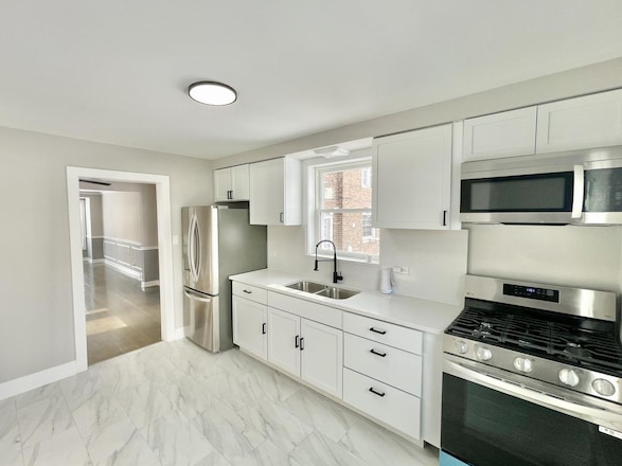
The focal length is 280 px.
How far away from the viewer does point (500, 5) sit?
1136 millimetres

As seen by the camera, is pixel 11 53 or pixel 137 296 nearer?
pixel 11 53

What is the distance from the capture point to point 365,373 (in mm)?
2183

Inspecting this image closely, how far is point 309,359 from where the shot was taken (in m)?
2.55

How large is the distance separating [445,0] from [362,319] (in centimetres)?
191

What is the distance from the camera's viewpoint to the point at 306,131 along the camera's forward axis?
2.74 meters

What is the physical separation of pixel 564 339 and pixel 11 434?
379 centimetres

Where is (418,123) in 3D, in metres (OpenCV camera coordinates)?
(0.81, -0.84, 2.16)

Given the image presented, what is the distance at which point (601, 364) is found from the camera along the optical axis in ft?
4.43

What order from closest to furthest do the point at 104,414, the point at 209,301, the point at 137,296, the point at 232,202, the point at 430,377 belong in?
the point at 430,377, the point at 104,414, the point at 209,301, the point at 232,202, the point at 137,296

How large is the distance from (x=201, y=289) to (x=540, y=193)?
3.25 meters

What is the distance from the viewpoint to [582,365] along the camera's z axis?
1348 millimetres

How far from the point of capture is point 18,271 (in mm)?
2501

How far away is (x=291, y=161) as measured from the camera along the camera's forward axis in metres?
3.13

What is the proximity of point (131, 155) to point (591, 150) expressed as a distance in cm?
401

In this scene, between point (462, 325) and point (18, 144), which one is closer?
point (462, 325)

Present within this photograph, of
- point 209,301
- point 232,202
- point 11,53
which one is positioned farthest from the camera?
point 232,202

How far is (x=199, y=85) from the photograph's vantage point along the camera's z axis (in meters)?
1.68

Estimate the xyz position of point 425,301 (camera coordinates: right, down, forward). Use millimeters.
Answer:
(951, 571, 2392)

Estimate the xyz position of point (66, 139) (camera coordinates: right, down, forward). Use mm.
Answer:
(-2508, -960, 2742)

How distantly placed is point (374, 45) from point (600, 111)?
1.26 metres

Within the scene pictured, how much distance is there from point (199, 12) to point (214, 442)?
2597 millimetres

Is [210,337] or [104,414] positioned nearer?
[104,414]
